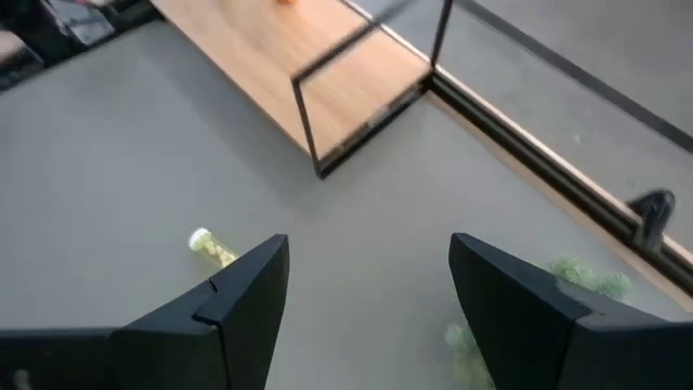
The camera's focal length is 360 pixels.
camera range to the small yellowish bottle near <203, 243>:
40.1cm
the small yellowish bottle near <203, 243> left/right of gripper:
left
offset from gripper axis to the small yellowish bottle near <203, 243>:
left: 17.2cm, down: 13.8cm
